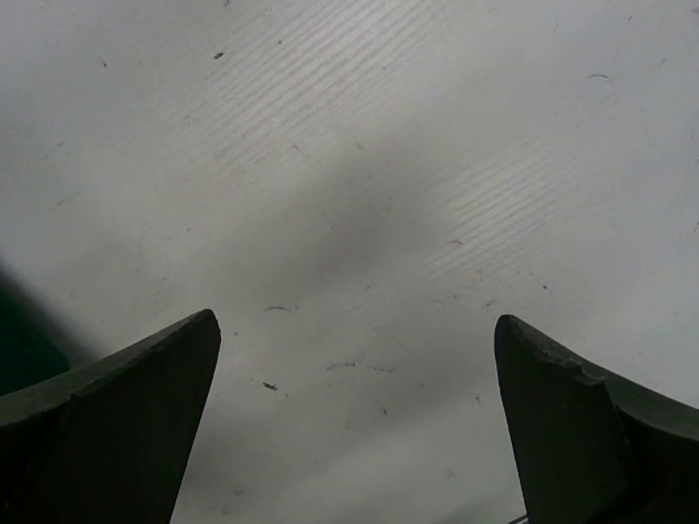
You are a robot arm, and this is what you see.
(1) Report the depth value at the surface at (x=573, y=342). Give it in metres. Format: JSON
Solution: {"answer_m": 0.265}
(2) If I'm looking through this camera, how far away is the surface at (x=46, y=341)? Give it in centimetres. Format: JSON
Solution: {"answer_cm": 25.7}
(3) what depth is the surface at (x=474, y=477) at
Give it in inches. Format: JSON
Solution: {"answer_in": 11.5}
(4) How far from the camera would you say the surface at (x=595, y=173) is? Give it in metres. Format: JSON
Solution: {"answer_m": 0.240}
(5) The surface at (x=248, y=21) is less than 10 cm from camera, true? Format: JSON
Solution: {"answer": false}
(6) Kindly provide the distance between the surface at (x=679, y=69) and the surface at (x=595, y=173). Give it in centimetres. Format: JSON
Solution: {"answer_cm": 5.7}
